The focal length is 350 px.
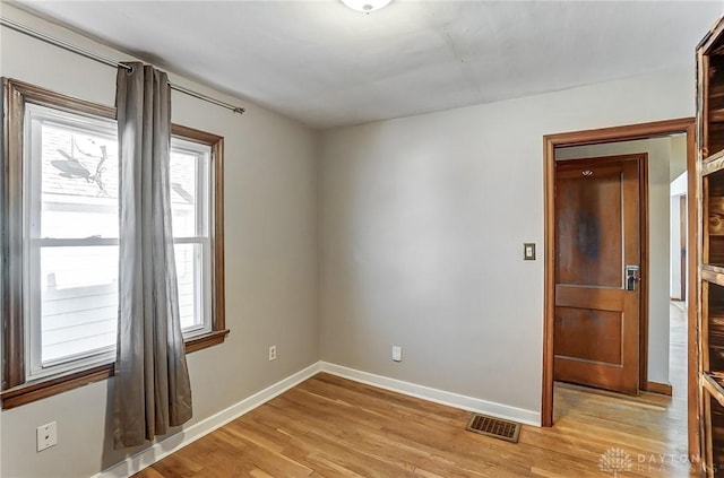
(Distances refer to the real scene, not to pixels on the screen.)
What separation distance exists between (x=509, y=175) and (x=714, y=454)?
6.10 ft

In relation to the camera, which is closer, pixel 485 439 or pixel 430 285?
pixel 485 439

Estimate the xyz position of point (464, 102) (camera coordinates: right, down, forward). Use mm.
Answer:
(778, -1041, 2645)

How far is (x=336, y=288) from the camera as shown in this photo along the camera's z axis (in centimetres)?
343

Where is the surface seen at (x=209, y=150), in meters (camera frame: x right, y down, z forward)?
(-1.08, -0.63, 2.47)

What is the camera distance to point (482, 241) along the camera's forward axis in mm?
2695

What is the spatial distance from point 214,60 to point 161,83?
0.34 m

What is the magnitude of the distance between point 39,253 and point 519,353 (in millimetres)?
2965

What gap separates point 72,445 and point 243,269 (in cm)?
136

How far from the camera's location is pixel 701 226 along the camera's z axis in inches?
47.4

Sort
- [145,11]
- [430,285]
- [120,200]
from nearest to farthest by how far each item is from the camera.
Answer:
1. [145,11]
2. [120,200]
3. [430,285]

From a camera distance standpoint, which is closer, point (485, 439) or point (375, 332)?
point (485, 439)

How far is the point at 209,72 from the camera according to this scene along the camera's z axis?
2180 millimetres

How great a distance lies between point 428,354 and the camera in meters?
2.94

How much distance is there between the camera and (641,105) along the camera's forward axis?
2.18 metres

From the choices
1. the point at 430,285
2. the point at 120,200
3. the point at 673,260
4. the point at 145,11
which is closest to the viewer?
the point at 145,11

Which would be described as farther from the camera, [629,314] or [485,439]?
[629,314]

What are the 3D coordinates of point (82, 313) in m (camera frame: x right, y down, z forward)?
(-1.48, 0.39, 1.83)

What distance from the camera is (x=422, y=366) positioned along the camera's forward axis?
2969 millimetres

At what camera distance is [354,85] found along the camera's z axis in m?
2.36

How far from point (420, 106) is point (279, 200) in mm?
1399

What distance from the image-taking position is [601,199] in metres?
3.12

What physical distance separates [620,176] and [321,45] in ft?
9.17
